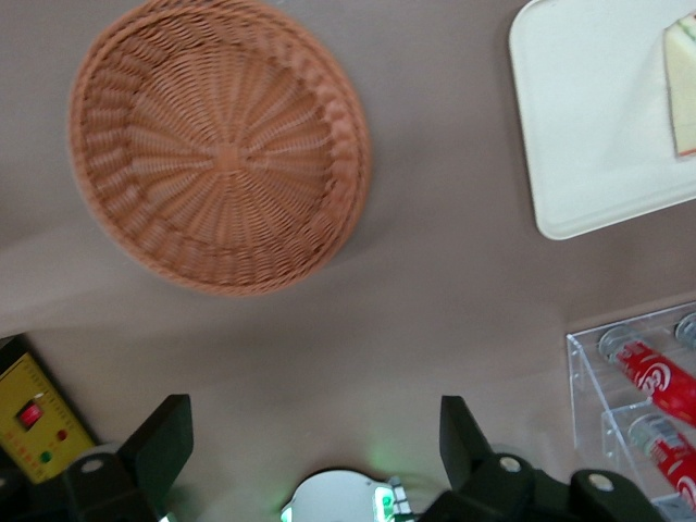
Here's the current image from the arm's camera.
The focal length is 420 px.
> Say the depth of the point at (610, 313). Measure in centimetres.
The depth is 57.4 centimetres.
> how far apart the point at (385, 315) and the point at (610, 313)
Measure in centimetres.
My estimate is 31.0 centimetres.
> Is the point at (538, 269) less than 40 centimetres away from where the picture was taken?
nope
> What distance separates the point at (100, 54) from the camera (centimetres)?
It's 37.0 centimetres away.
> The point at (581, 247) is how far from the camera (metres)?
It's 0.530 metres away.
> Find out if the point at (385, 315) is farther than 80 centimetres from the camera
nope
